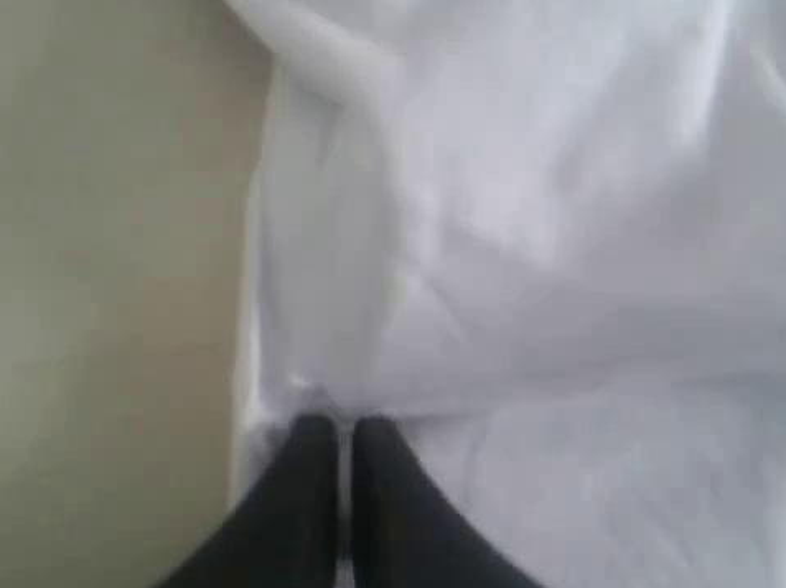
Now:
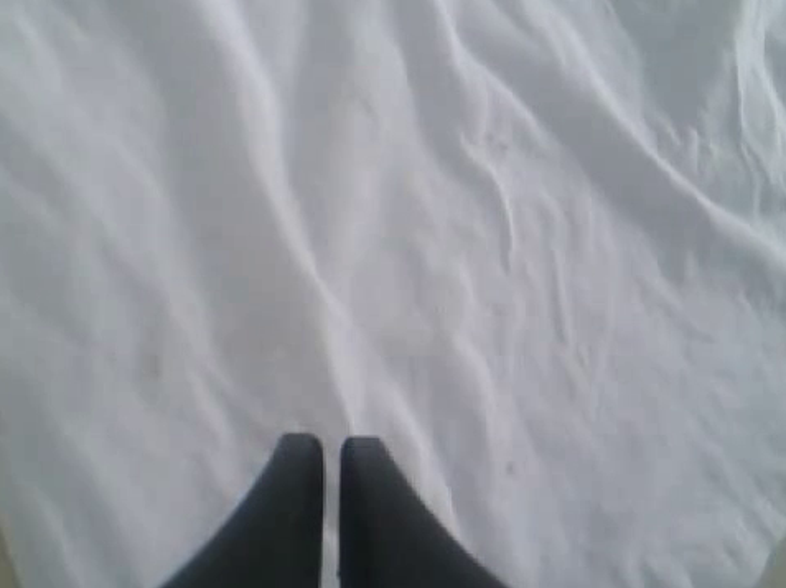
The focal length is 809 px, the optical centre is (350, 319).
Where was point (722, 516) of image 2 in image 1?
out of view
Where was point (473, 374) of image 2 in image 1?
out of view
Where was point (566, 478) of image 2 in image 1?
out of view
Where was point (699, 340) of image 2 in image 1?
out of view
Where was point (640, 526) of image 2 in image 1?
out of view
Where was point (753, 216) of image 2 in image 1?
out of view
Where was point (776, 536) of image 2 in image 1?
out of view
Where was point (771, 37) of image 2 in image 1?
out of view
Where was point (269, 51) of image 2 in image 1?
out of view
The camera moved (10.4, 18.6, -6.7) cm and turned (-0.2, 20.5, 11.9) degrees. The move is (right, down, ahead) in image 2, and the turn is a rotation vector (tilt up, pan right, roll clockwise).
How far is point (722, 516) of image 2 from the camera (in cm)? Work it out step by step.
In image 1: out of view, so can't triangulate
Depth ≈ 32.2 cm
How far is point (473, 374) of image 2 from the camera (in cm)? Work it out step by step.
In image 1: out of view, so can't triangulate
Depth ≈ 26.5 cm
